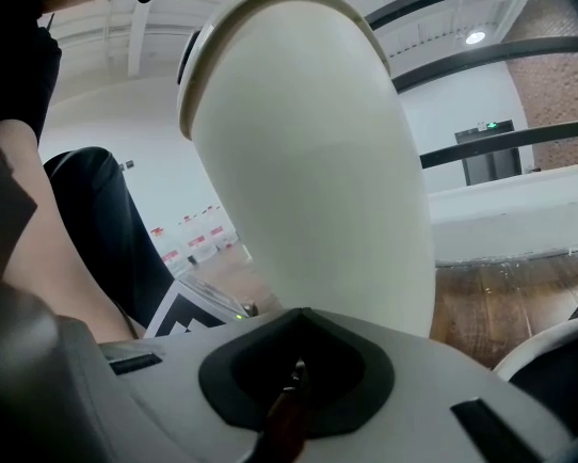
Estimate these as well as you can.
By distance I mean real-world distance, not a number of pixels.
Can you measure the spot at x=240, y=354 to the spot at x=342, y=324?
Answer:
Approx. 0.05 m
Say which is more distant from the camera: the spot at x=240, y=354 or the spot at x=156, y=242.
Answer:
The spot at x=156, y=242
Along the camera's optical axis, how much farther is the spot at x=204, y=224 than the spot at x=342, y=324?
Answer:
Approx. 2.03 m
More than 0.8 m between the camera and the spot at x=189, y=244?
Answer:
Yes
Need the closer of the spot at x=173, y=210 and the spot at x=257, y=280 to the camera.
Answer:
The spot at x=257, y=280
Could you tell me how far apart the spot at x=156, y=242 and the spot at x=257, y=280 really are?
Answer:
Approx. 1.85 m
